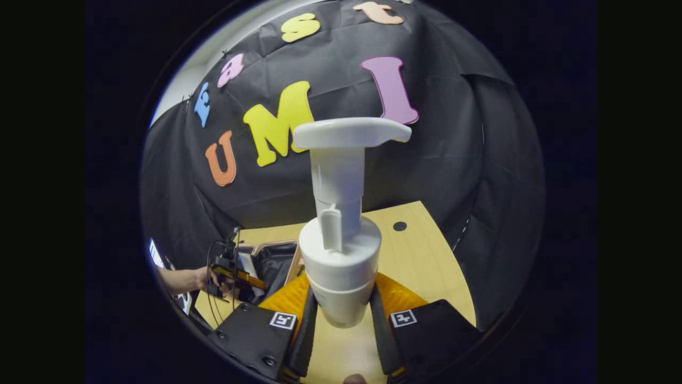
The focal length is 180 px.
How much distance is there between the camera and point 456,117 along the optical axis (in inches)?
19.62

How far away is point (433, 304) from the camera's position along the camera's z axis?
0.223 feet

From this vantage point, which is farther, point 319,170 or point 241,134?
point 241,134

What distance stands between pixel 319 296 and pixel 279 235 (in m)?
0.76

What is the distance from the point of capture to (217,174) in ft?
2.55

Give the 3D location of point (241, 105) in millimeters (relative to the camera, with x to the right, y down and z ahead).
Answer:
(-490, -487, 602)

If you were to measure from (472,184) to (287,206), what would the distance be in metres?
0.89

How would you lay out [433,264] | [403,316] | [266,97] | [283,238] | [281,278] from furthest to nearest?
1. [283,238]
2. [266,97]
3. [281,278]
4. [433,264]
5. [403,316]

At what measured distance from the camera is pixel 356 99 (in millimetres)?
504

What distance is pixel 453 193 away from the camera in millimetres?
632

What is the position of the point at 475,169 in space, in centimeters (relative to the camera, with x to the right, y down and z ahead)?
(58.7, -12.8, 57.5)

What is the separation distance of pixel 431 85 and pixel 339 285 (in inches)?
29.28

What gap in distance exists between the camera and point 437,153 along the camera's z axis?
1.860 feet

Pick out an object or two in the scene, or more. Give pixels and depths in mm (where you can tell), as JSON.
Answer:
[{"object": "suitcase", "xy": [277, 261], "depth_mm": 571}, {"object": "white pump bottle", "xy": [341, 250], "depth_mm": 77}, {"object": "tube", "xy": [247, 266]}, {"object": "table", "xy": [427, 266], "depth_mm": 374}]

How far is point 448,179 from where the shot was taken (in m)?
0.61

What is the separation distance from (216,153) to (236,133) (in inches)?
7.99

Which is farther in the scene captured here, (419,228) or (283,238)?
(283,238)

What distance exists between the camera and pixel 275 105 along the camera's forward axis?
1.929 feet
